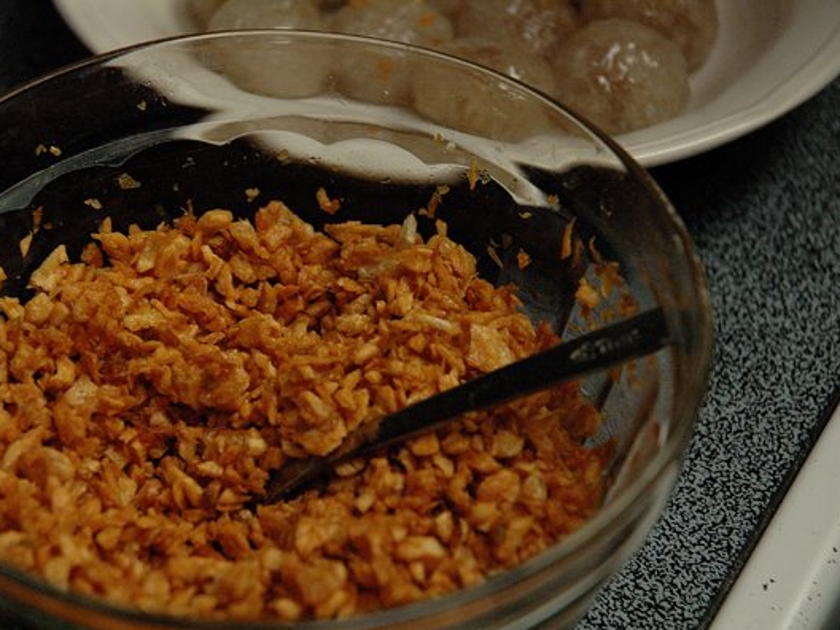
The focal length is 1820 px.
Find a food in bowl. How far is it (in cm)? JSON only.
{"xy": [233, 396], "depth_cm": 42.7}
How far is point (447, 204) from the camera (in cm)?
46.8
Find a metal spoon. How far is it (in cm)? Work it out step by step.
Pixel: (484, 395)
Edges: (261, 500), (665, 322)
Span in the image = sqrt((665 - 261)**2 + (500 - 322)**2) = 441 px
True span ~ 9.6 cm
Distance = focal length * true span / span in the image = 1820 * 9.6 / 441 = 39.6 cm
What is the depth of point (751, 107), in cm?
52.0
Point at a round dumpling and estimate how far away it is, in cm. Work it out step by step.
Pixel: (621, 75)
Edges: (552, 59), (688, 89)
Span in the image = sqrt((688 - 552)**2 + (89 - 59)**2) = 139 px
True span ~ 4.1 cm
Distance = focal length * true span / span in the image = 1820 * 4.1 / 139 = 53.7 cm
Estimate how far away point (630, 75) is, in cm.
53.5
